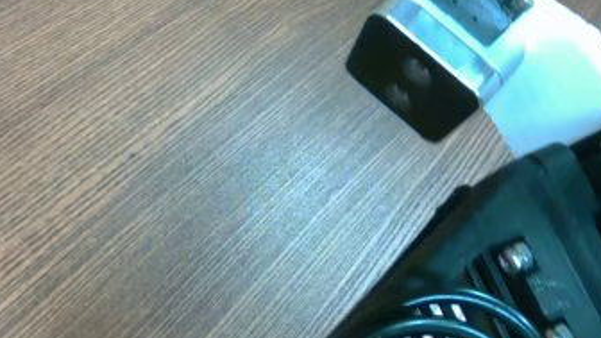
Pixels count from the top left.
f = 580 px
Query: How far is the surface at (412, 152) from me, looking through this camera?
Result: roughly 15.0 inches
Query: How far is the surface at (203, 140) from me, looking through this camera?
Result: roughly 12.3 inches
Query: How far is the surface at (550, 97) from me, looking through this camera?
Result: roughly 6.2 inches
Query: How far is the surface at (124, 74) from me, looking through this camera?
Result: roughly 12.1 inches
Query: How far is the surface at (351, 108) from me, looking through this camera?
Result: roughly 14.6 inches
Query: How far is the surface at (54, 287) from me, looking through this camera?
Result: roughly 9.8 inches
